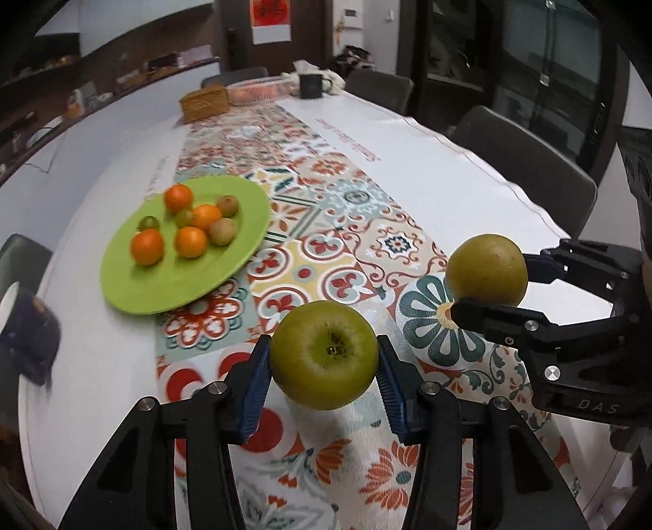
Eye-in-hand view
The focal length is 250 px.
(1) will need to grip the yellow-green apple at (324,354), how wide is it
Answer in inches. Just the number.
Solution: 1.9
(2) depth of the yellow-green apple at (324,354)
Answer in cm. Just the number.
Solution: 9.9
